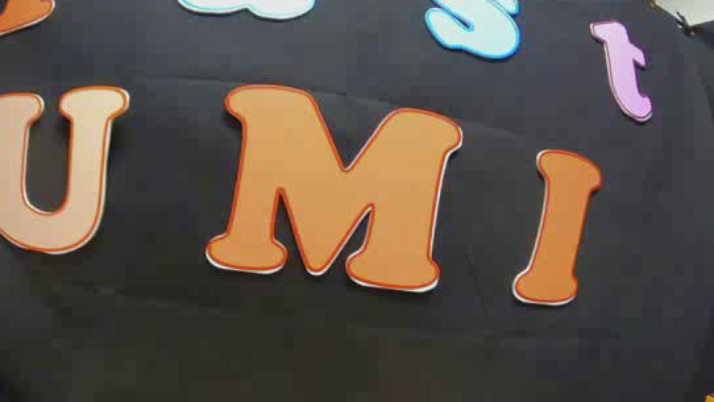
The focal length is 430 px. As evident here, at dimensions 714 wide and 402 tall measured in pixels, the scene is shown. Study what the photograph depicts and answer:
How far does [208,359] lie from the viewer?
64.5 centimetres

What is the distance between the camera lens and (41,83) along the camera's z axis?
0.55 m

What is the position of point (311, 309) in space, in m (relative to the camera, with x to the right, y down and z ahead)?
(-0.071, 0.199, 0.662)

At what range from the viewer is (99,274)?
1.976 ft

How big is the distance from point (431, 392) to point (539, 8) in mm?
810

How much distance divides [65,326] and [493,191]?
2.610 feet

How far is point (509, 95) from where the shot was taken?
65.8cm

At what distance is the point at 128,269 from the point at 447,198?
0.54 m

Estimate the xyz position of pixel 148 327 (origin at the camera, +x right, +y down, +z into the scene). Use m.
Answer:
(-0.354, 0.243, 0.625)

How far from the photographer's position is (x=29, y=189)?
1.836 ft

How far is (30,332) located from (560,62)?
1117 millimetres

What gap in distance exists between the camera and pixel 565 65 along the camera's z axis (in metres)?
0.64

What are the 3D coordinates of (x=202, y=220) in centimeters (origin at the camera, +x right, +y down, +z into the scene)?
(-24.0, 3.2, 62.5)

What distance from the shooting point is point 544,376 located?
664 mm

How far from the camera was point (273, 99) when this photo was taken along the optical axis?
0.62m

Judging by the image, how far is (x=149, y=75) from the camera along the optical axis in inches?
23.40

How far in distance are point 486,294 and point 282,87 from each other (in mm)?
490

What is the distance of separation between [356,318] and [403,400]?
207 mm
